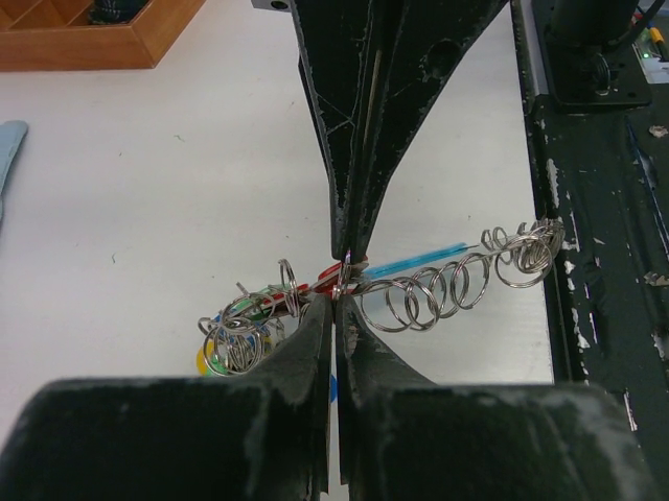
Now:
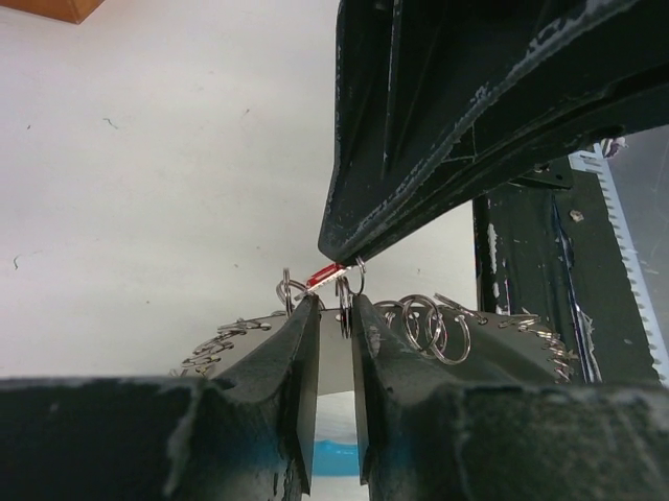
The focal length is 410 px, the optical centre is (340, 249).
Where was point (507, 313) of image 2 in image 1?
[575, 246]
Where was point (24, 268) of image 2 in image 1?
[119, 262]
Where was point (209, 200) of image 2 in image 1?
[261, 185]
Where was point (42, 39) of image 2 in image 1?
[128, 87]
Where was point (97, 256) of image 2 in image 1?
[172, 244]
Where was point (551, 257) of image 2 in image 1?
[629, 181]
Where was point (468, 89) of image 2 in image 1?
moved
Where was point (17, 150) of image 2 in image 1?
[112, 174]
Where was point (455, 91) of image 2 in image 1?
moved
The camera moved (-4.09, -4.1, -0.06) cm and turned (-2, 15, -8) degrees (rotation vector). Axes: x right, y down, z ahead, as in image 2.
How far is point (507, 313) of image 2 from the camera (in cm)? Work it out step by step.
In image 1: (575, 246)
Lens distortion: small
Without the rotation = (575, 246) rotated by (2, -15, 8) degrees = (448, 255)
Shift in x = 448 - 507 = -59 px
Pixels from centre = 448 - 340 = 108 px
Depth = (focal length * move right - pixels from centre * move ahead) / shift = (410 * (-4.09) - 108 * (-0.06)) / (-59) = (-1676.9 - (-6.48)) / (-59) = -1670.42 / (-59) = 28.3 cm
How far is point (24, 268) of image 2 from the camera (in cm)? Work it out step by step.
In image 1: (119, 262)
Lens distortion: small
Without the rotation = (119, 262) rotated by (2, -15, 8) degrees = (-45, 203)
Shift in x = -45 - 24 = -69 px
Pixels from centre = -45 - 340 = -385 px
Depth = (focal length * move right - pixels from centre * move ahead) / shift = (410 * (-4.09) - (-385) * (-0.06)) / (-69) = (-1676.9 - 23.1) / (-69) = -1700 / (-69) = 24.6 cm
